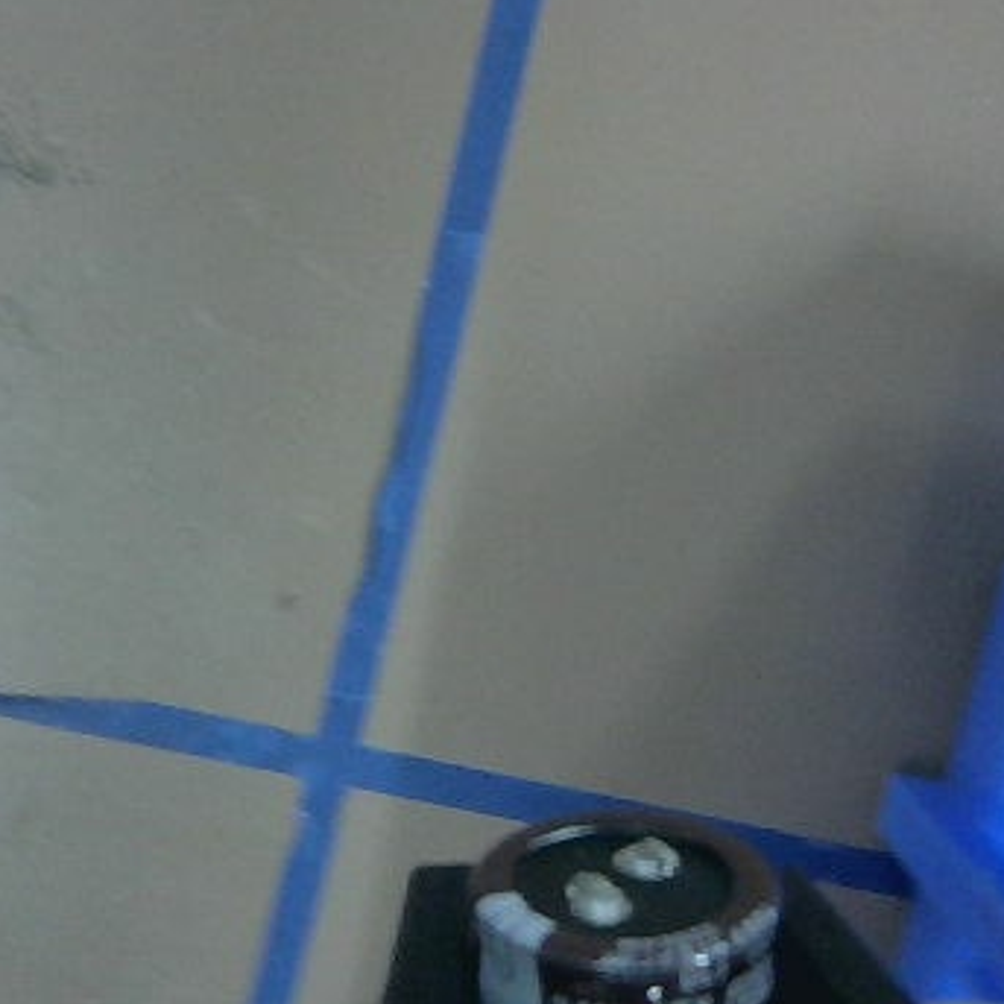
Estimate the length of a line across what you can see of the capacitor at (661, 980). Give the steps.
Real size ≈ 2.7 cm
Endpoints: (482, 982), (772, 979)
Size in the image = √((772 - 482)² + (982 - 979)²) = 290 px
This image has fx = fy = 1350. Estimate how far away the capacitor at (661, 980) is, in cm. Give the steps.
Distance from the camera = focal length × real size / size in the image = 1350 × 2.7 / 290 = 12.6 cm
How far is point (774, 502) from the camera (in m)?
0.30
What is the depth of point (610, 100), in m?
0.29
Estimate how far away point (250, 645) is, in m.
0.30
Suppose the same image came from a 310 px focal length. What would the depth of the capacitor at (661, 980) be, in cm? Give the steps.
Distance from the camera = focal length × real size / size in the image = 310 × 2.7 / 290 = 2.9 cm
